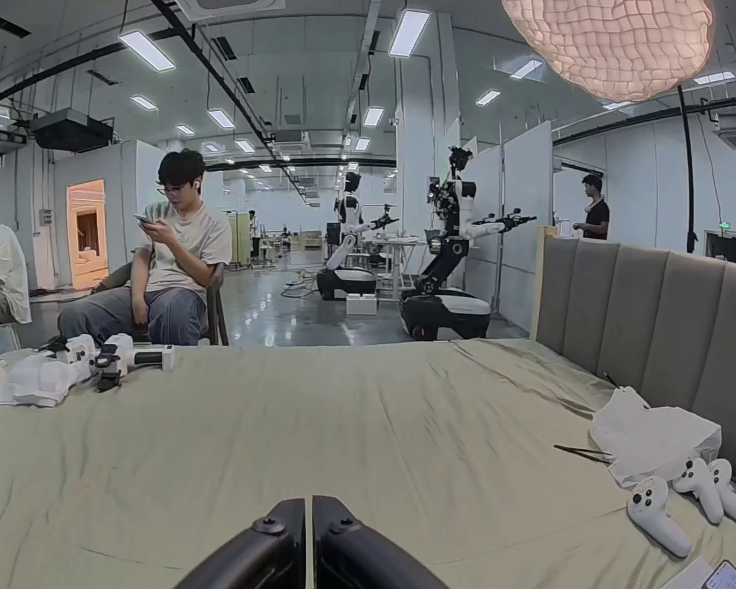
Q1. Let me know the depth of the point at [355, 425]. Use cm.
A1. 59.6

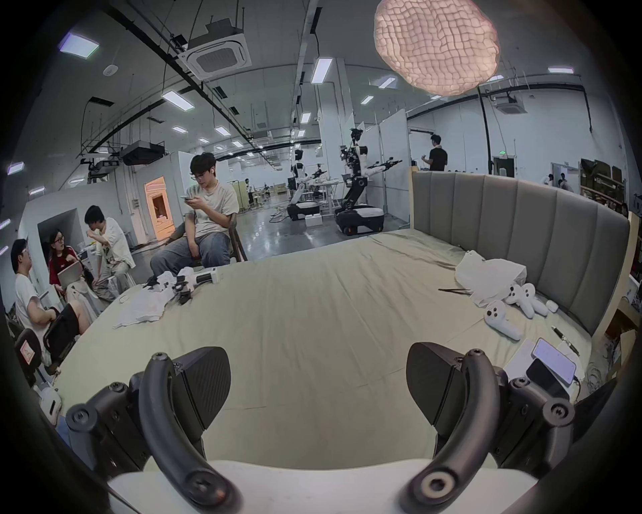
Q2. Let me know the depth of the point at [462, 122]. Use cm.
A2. 446.2

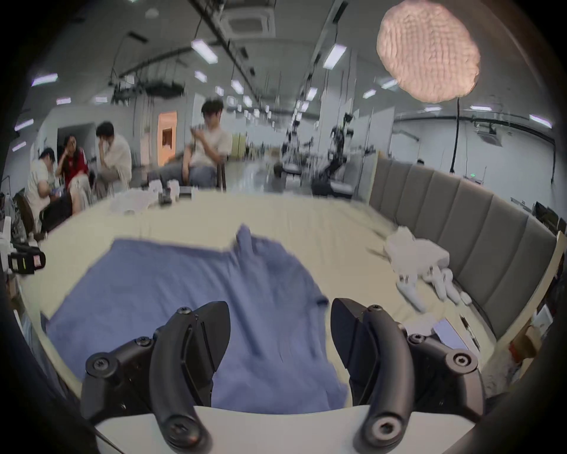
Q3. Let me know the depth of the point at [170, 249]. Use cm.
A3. 44.0

